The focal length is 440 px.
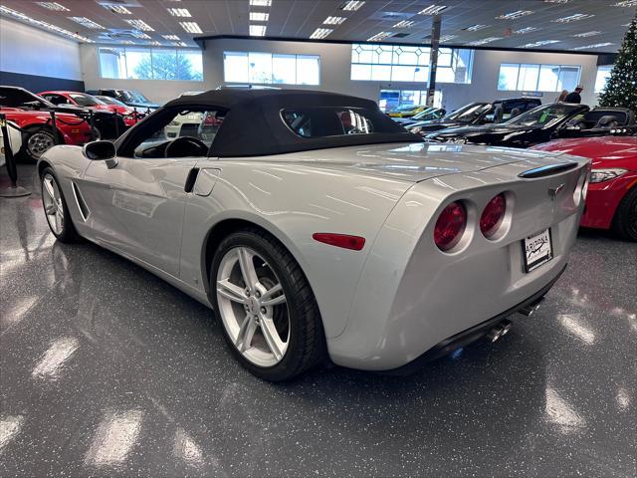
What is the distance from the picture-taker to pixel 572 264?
3521mm

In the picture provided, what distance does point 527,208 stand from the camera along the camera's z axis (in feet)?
5.39

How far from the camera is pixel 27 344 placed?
2223mm

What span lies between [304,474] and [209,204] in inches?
43.9

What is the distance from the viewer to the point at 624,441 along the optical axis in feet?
5.30

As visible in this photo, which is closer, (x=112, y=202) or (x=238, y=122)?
(x=238, y=122)

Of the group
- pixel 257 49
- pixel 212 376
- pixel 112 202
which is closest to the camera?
pixel 212 376

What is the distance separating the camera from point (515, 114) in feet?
34.0

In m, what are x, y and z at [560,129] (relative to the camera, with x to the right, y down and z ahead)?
(3.93, -1.77, 7.12)

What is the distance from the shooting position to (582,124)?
7.15 metres

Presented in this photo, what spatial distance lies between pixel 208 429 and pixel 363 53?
27870 mm

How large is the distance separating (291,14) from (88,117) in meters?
11.7

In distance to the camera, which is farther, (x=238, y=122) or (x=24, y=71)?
(x=24, y=71)

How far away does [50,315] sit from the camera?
2521mm

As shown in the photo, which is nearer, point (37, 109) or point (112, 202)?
point (112, 202)

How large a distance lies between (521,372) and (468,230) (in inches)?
38.9

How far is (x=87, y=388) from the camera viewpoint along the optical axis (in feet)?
6.14

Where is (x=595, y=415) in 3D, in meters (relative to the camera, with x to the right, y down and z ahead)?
(1.11, 0.71, 1.76)

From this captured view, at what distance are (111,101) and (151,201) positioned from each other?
1511 cm

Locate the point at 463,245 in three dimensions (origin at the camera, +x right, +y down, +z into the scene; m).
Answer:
(0.47, 0.02, 1.44)

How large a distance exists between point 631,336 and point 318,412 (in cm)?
184

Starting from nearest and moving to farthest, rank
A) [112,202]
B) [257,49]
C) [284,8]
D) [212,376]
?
[212,376]
[112,202]
[284,8]
[257,49]

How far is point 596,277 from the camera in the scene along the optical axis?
3.27 meters
